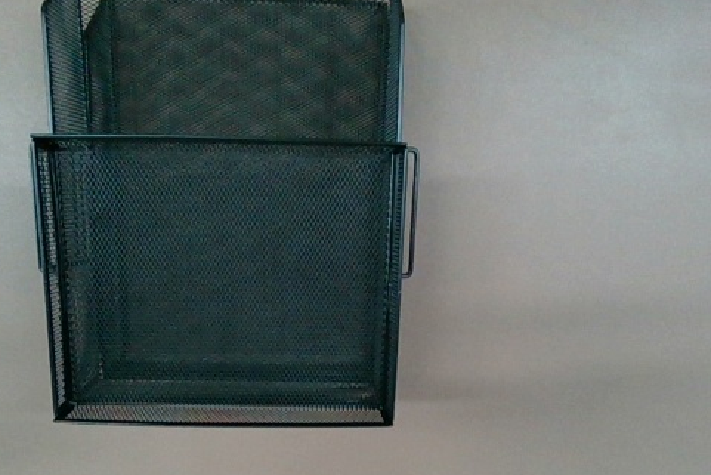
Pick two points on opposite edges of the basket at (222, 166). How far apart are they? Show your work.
Actual size: about 25.5 cm
Edge pixels: (36, 191), (406, 199)
Size in pixels = sqrt((406 - 36)^2 + (199 - 191)^2) = 370 px
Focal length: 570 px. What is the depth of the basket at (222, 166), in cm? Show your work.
Distance = focal length * actual size / size in pixels = 570 * 25.5 / 370 = 39.3 cm
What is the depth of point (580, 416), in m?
0.576
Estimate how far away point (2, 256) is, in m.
0.533
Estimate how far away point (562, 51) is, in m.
0.506
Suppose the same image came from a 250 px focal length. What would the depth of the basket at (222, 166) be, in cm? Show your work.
Distance = focal length * actual size / size in pixels = 250 * 25.5 / 370 = 17.2 cm
